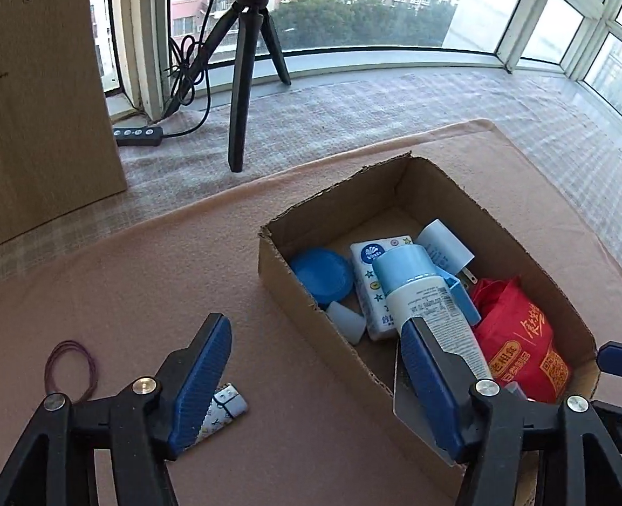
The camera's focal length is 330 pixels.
Measured from the camera, the small patterned lighter at (220, 412) is 189 mm away.
A straight line from the point at (289, 201) to the point at (65, 406) would be 264 mm long.
The real-world distance between the small patterned lighter at (220, 412) and the point at (184, 148) is approximately 265 mm.
The 3D distance between the point at (276, 199) and the point at (517, 41) comes to 836 mm.
When the point at (381, 251) and the point at (289, 201) are compared by camera distance, the farther is the point at (289, 201).
